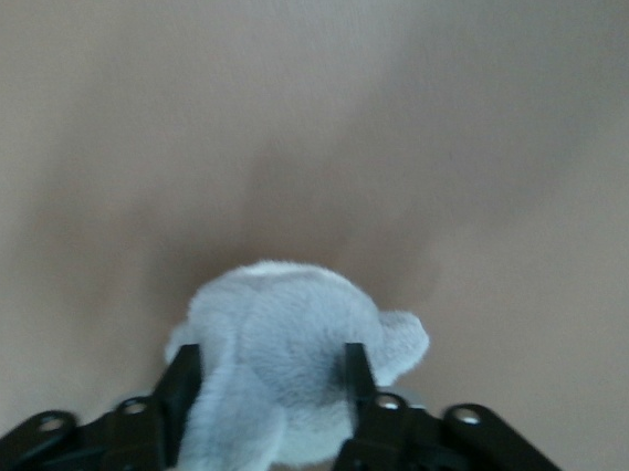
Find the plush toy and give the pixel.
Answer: (275, 337)
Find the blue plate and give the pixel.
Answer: Blue plate not found
